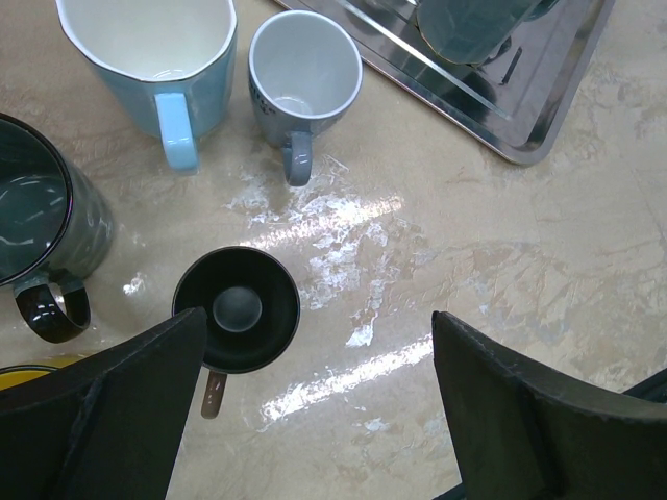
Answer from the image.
Would you say the black mug at pixel (35, 210) is left or right of the gripper?
[A] left [B] right

A

Along the direction of approach, how far does the black mug at pixel (35, 210) lie ahead of the tips?
[A] 7.3 cm [B] 11.9 cm [C] 2.8 cm [D] 4.5 cm

B

Please say if the metal tray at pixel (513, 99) is on the left or right of the tool.
[A] right [B] left

A

From the fingertips, how far forward (along the gripper axis) is the metal tray?
[A] 28.0 cm [B] 12.9 cm

A

